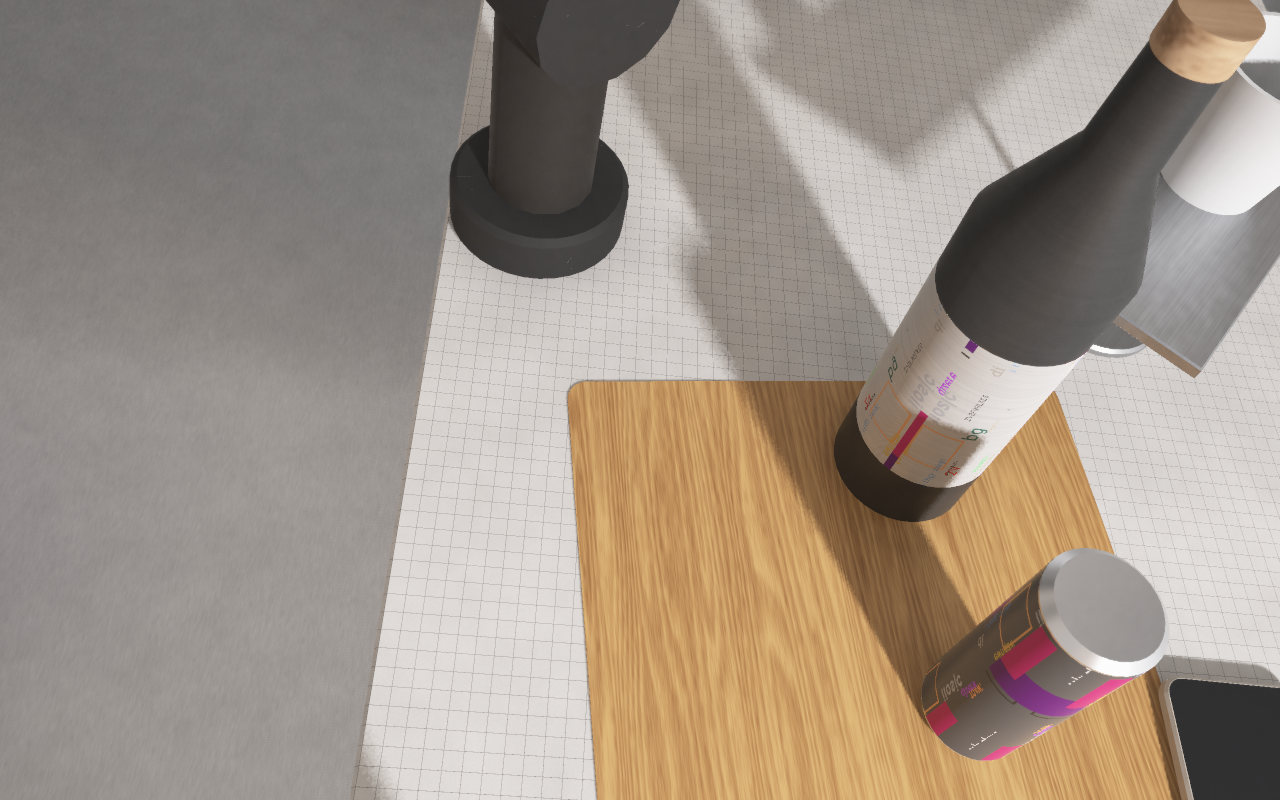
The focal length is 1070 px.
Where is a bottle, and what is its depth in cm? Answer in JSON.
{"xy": [1033, 276], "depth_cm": 42.0}
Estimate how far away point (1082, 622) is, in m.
0.410
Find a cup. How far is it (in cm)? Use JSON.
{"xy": [1235, 136], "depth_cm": 53.2}
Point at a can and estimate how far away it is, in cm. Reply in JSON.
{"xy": [1046, 654], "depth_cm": 41.7}
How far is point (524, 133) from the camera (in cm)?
56.4
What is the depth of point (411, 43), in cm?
208.1
